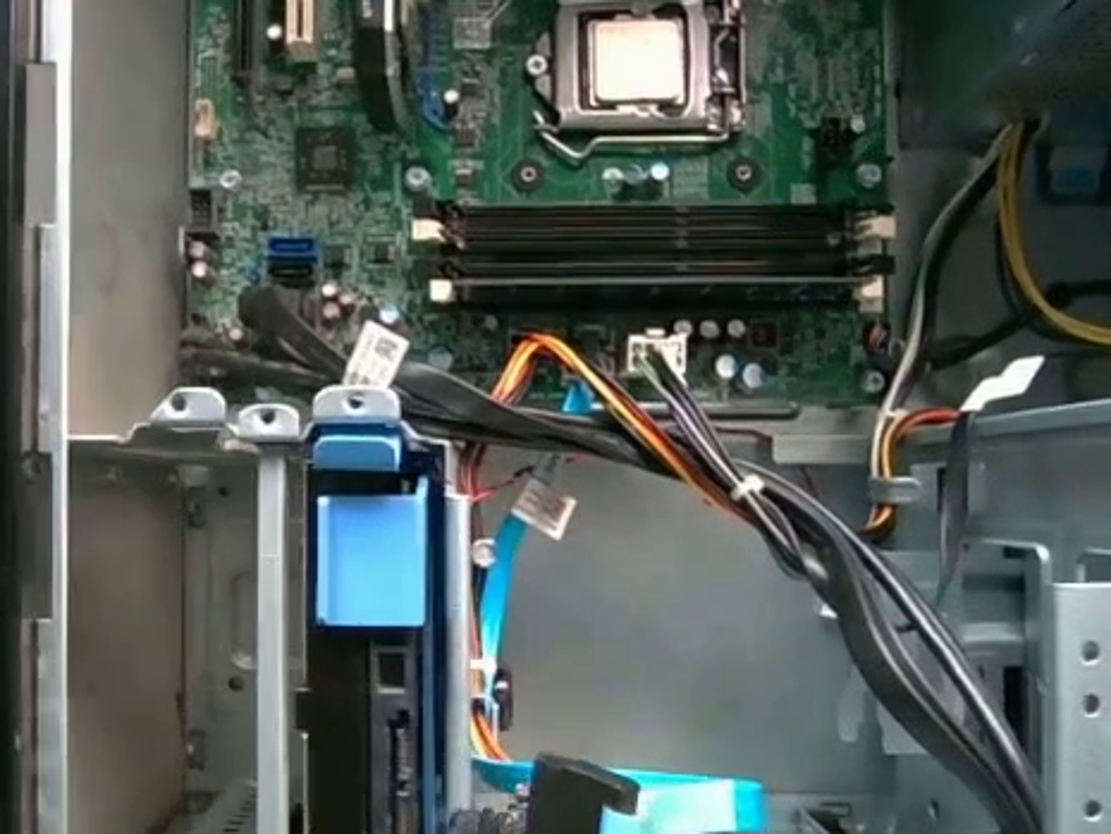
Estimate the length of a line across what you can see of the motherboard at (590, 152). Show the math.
True size ≈ 24.5 cm
Edges: (189, 152), (887, 152)
Size in pixels = 887 - 189 = 698 px
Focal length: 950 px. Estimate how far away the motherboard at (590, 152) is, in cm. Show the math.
Distance = focal length × true size / size in pixels = 950 × 24.5 / 698 = 33.3 cm
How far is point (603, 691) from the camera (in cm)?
34.4
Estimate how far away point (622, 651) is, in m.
0.344
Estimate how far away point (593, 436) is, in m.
0.275
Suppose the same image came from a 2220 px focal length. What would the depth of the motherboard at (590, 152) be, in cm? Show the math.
Distance = focal length × true size / size in pixels = 2220 × 24.5 / 698 = 77.9 cm
